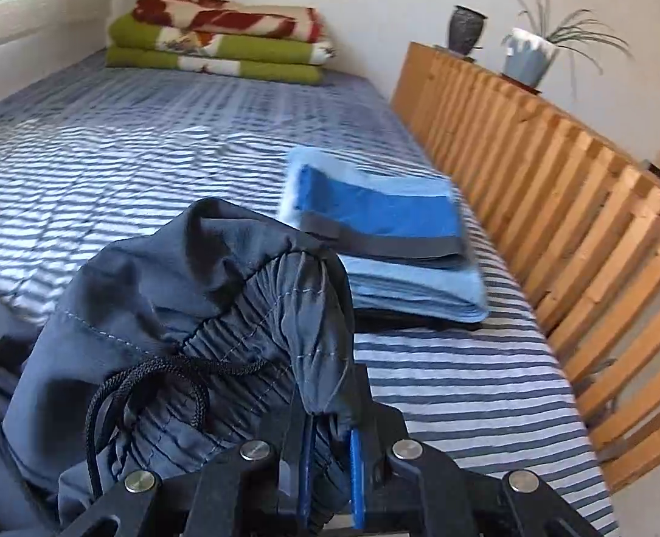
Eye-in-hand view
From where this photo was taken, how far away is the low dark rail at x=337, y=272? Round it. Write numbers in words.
not visible
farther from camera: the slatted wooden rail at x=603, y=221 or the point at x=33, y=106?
the point at x=33, y=106
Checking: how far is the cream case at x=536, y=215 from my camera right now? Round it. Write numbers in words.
no cream case visible
